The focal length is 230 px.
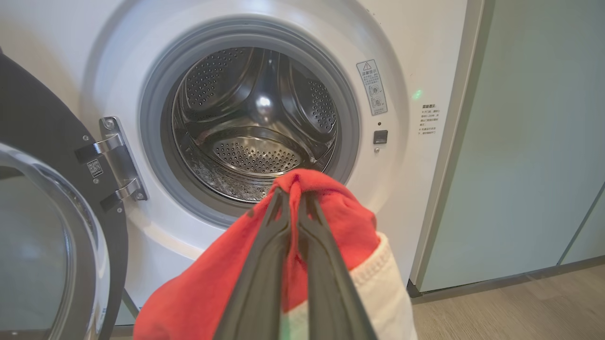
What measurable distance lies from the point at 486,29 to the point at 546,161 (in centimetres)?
30.4

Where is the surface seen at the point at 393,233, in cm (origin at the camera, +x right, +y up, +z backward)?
(17.8, -13.9, -45.2)

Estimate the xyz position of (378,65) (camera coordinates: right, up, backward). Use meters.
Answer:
(0.108, 0.137, -0.328)

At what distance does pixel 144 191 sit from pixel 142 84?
17.5cm

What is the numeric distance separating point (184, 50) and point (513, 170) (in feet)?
1.94

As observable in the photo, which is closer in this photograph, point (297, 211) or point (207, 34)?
point (297, 211)

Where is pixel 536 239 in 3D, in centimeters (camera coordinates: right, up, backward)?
(55.7, -18.4, -52.8)

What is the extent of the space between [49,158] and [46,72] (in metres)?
0.13

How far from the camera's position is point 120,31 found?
0.28 meters

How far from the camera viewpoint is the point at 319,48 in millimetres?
315

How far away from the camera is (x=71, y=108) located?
303 mm

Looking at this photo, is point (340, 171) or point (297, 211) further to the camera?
point (340, 171)

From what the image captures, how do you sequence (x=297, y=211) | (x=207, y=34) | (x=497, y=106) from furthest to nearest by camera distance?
(x=497, y=106) → (x=207, y=34) → (x=297, y=211)

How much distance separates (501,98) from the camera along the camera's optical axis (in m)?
0.36

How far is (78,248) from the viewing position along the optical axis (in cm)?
26.4

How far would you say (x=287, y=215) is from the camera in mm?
89

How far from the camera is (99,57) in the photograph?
0.946 ft

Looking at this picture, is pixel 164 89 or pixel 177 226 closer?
pixel 164 89

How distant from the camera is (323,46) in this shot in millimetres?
313

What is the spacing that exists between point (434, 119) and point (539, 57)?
18.8 centimetres

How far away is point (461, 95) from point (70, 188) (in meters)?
0.54

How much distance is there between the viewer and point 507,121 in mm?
379

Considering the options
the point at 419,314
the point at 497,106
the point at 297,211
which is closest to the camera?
the point at 297,211
